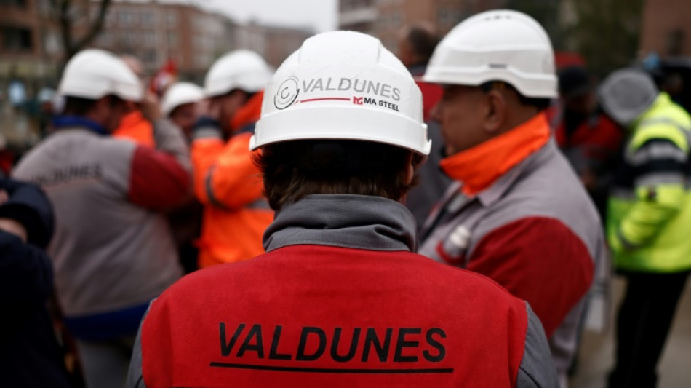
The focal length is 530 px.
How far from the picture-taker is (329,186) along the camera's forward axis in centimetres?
116

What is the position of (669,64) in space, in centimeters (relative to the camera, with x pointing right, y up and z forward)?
(330, 132, 534)

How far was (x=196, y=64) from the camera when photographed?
74.2 metres

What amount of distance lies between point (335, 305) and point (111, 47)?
35.6 metres

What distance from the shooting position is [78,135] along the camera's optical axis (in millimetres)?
2922

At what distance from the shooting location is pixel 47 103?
10.8 meters

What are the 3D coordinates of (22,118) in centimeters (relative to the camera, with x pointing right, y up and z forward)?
(-1132, 265, 1839)

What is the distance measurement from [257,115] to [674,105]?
9.43ft

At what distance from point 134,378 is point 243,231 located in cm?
200

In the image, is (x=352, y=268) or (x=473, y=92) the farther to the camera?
(x=473, y=92)

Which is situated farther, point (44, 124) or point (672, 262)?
point (44, 124)

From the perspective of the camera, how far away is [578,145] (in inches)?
199

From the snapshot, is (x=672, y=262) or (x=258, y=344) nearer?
(x=258, y=344)

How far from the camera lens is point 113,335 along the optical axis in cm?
299

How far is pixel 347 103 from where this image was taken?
1.17 m

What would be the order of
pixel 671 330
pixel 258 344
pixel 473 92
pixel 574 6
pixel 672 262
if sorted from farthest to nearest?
pixel 574 6, pixel 671 330, pixel 672 262, pixel 473 92, pixel 258 344

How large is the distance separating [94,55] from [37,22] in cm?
4056

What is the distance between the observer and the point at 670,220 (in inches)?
136

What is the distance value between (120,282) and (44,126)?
12.2 meters

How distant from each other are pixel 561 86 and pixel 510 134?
364 centimetres

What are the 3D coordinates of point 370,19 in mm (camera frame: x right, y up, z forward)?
(2687, 18690, 56250)

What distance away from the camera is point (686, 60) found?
18.2 feet

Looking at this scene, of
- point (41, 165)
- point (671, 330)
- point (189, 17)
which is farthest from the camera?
point (189, 17)
